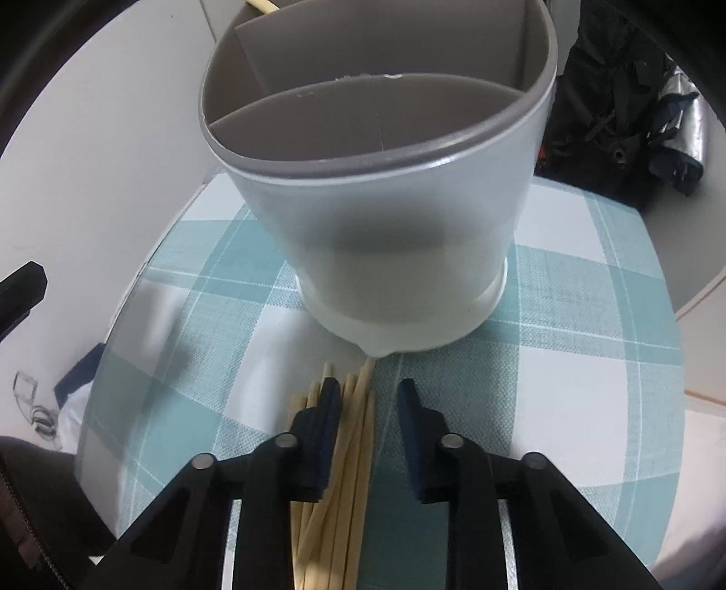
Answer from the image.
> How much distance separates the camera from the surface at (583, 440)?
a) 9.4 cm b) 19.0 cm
a)
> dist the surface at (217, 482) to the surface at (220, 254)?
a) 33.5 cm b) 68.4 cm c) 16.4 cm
c)
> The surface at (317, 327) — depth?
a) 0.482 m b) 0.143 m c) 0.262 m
b)
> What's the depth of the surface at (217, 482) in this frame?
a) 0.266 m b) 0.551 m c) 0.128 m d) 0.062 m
d)
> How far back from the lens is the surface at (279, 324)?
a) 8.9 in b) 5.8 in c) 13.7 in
b)
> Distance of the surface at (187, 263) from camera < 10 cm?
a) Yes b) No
b)
